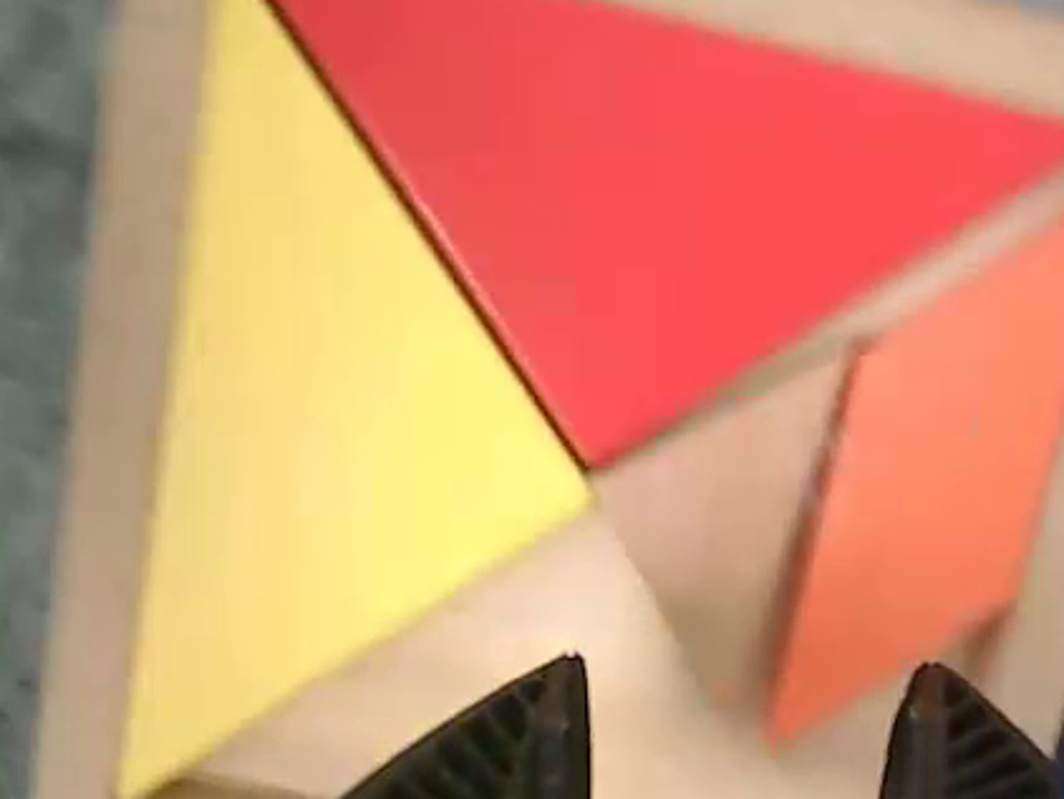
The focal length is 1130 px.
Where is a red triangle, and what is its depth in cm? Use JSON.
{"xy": [659, 195], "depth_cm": 12.5}
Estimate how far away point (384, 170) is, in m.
0.126
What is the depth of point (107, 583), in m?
0.132
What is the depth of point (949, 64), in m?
0.125
